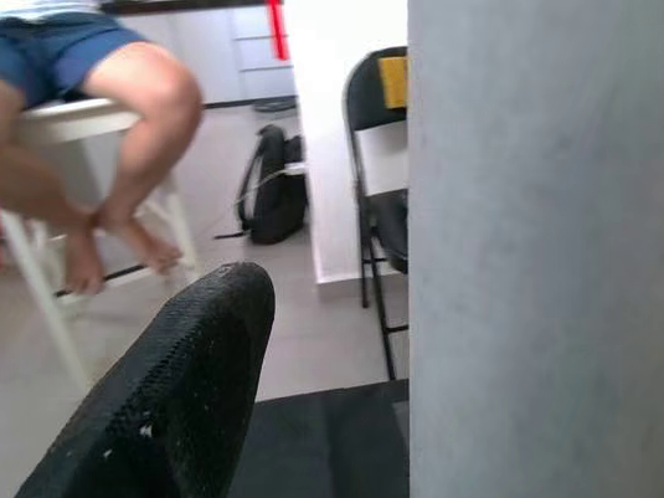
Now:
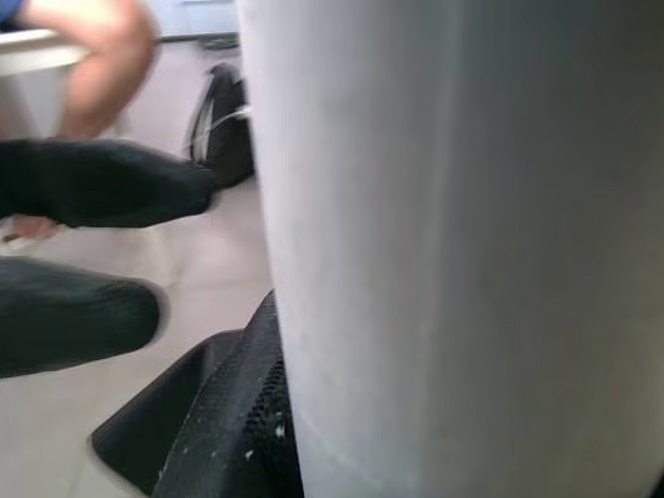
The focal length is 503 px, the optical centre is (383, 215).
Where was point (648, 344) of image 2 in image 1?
out of view
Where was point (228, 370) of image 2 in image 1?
on the gripper
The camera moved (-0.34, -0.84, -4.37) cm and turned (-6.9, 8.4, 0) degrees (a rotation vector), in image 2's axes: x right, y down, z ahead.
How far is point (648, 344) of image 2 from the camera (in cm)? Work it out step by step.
Match in image 1: out of view, so can't triangulate
Estimated depth ~ 5.4 cm
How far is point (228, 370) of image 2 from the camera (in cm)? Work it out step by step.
Match in image 1: it moves with the camera, so can't triangulate
Estimated depth ~ 6.8 cm
